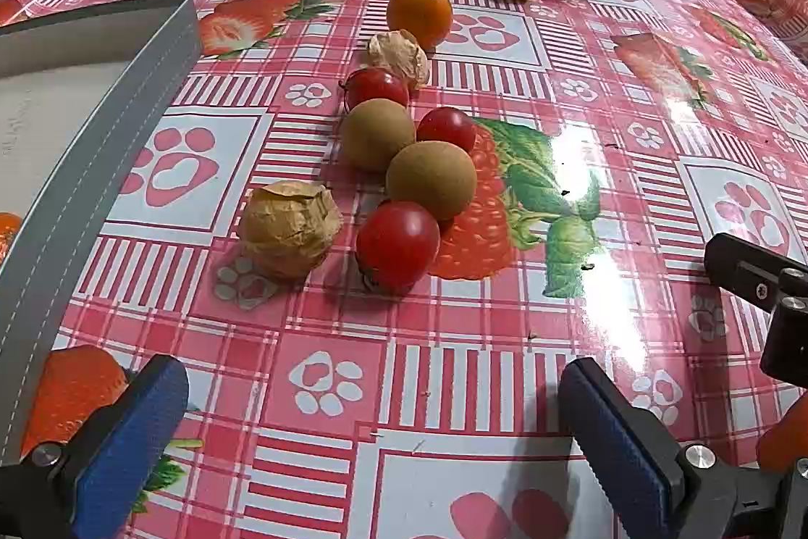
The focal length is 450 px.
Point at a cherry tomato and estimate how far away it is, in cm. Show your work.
Position in the image: (397, 244)
Edges: (365, 276), (429, 212)
Size in the image = sqrt((429 - 365)^2 + (276 - 212)^2) = 91 px
Actual size ≈ 2.5 cm
Depth = focal length * actual size / size in the image = 450 * 2.5 / 91 = 12.4 cm
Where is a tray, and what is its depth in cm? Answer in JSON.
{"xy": [35, 120], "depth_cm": 18.1}
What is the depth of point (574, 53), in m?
0.220
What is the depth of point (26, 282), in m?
0.102
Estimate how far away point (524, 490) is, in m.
0.095
